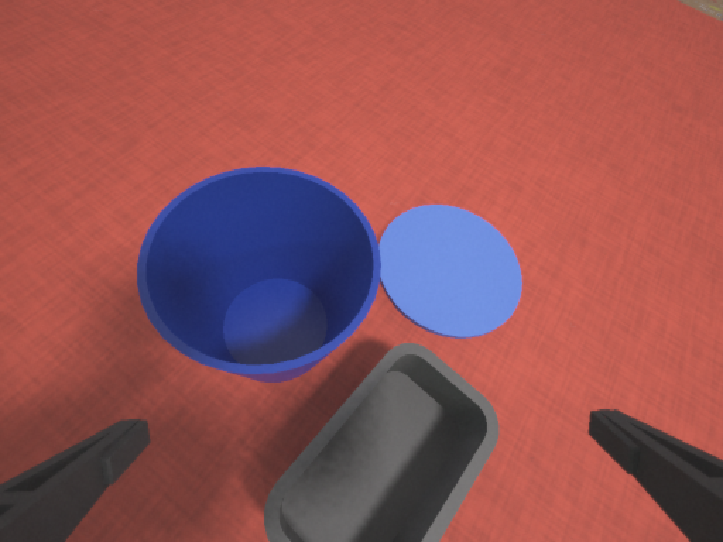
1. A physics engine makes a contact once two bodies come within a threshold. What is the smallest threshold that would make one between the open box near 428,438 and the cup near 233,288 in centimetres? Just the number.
2
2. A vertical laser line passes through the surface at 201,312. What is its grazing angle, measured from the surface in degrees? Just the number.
10
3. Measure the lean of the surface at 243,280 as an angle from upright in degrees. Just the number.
11
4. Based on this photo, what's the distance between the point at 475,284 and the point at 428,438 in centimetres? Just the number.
10
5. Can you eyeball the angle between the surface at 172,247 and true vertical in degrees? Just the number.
10
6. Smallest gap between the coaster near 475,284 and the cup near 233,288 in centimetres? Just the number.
4
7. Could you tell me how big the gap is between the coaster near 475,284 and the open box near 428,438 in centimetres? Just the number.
3
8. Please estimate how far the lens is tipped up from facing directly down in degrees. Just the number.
29
